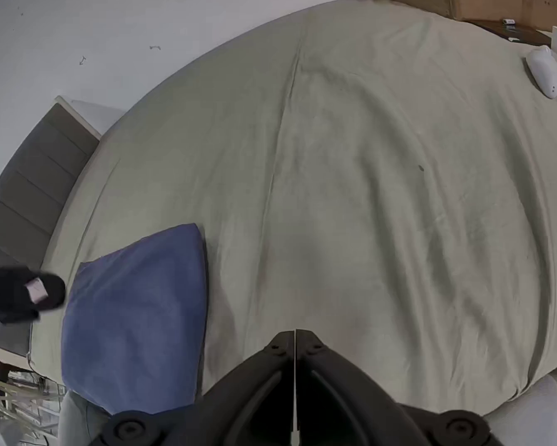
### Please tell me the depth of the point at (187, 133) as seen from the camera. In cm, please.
Approximately 38.8cm.

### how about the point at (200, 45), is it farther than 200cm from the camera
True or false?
false

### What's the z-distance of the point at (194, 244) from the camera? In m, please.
Roughly 0.217m from the viewpoint.

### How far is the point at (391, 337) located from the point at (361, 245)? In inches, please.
2.7in

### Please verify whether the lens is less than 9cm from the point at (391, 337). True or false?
false

